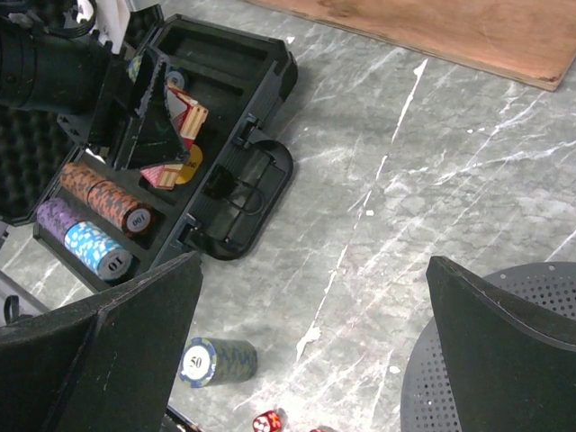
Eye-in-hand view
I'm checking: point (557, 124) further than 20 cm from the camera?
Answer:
yes
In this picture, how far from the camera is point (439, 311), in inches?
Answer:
5.1 in
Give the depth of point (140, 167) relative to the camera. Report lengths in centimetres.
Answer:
34.9 cm
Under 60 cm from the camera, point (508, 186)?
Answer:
yes
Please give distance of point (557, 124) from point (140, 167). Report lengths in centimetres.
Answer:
36.5 cm
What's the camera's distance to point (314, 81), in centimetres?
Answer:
45.3 cm
